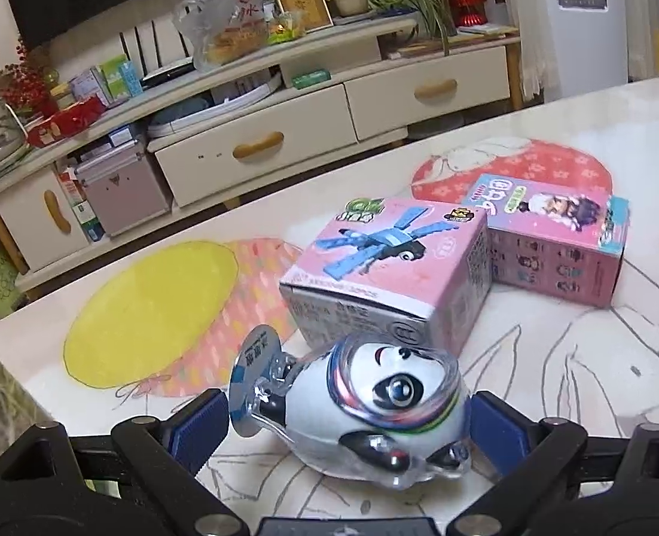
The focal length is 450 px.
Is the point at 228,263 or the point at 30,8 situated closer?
the point at 228,263

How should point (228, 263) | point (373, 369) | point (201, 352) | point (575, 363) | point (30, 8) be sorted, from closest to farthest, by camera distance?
point (373, 369), point (575, 363), point (201, 352), point (228, 263), point (30, 8)

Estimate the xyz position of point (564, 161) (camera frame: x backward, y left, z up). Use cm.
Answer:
(-29.6, -17.4, 8.1)

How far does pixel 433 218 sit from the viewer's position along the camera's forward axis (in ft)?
0.664

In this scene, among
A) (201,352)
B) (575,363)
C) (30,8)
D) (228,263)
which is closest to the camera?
(575,363)

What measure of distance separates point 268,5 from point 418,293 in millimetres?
1189

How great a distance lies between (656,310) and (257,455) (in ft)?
0.655

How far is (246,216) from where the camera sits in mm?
345

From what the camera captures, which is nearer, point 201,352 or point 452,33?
point 201,352

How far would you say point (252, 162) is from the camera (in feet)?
3.808

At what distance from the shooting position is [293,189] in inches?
14.10

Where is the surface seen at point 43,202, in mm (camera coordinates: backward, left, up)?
(-1047, 786, 189)

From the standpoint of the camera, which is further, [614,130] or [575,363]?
[614,130]

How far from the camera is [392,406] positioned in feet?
0.419

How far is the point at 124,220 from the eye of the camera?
1.127 metres

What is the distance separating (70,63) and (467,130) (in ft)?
4.204

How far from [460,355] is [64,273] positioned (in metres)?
1.325

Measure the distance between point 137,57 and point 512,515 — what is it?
1.450m

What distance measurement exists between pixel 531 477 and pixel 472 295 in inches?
5.14

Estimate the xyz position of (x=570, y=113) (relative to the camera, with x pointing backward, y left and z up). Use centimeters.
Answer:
(-35.9, -22.2, 14.8)

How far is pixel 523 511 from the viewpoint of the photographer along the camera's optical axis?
6.0 cm

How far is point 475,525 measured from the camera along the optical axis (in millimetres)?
57

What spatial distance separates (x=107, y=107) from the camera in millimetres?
1084
